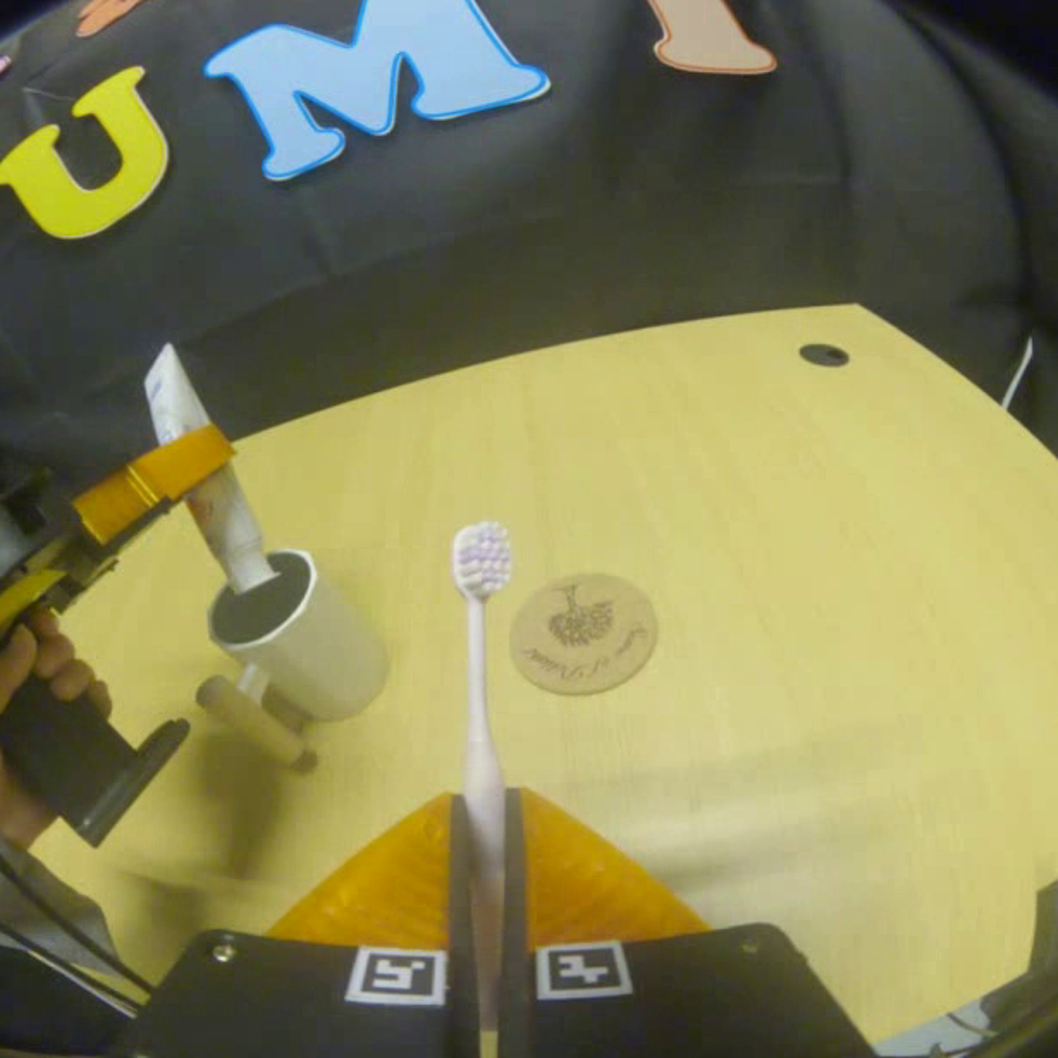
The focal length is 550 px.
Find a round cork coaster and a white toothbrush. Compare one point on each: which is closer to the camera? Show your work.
Round cork coaster: pixel (585, 625), depth ≈ 33.9 cm
White toothbrush: pixel (477, 547), depth ≈ 16.4 cm
Depths: 16.4 < 33.9
Closer to the camera: white toothbrush
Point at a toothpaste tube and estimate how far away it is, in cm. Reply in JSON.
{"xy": [217, 504], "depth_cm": 25.1}
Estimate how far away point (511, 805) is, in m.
0.135
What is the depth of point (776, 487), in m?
0.376
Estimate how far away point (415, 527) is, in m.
0.466
